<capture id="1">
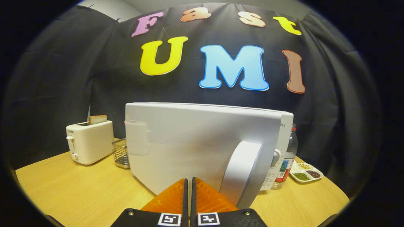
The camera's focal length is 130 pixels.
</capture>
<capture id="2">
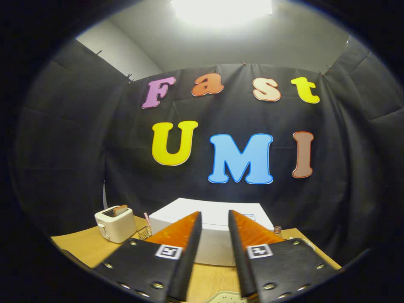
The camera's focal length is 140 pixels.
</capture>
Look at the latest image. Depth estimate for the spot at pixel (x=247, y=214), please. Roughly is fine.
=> About 43 centimetres from the camera.
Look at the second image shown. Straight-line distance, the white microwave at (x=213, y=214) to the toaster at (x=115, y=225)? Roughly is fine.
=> My estimate is 43 centimetres.
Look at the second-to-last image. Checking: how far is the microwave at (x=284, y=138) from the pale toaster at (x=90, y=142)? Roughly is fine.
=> I get 59 centimetres.
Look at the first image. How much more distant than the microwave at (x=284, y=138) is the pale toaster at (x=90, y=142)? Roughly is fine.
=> 8 centimetres.
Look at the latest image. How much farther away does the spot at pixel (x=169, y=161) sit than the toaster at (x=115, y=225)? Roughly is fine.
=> Approximately 38 centimetres.
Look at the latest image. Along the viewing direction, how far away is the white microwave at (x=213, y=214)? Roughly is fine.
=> It's about 44 centimetres away.
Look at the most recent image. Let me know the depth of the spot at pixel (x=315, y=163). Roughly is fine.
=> Close to 59 centimetres.
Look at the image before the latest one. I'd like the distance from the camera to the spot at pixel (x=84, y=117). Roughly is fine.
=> It's 66 centimetres away.
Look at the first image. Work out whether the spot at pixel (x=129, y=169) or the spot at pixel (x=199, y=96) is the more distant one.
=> Probably the spot at pixel (x=199, y=96).
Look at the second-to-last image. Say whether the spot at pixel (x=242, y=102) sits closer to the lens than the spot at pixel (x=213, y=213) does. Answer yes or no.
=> No.
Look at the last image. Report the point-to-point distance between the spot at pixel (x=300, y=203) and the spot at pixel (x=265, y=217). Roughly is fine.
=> It comes to 40 centimetres.
